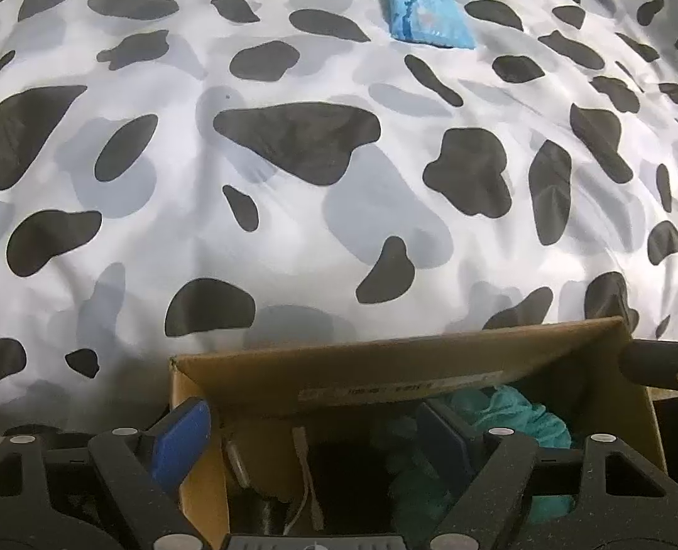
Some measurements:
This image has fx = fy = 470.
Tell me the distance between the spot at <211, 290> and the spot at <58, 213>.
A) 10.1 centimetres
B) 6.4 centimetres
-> A
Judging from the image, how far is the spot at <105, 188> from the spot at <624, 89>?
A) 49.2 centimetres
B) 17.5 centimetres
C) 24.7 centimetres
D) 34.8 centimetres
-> A
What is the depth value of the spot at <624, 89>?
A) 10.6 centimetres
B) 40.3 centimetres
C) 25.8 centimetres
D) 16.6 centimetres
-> B
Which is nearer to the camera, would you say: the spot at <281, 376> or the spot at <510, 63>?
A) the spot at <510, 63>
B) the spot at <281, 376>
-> B
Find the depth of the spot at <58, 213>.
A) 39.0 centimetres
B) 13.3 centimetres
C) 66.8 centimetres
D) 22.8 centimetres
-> D
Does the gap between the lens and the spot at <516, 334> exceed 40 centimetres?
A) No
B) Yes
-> A
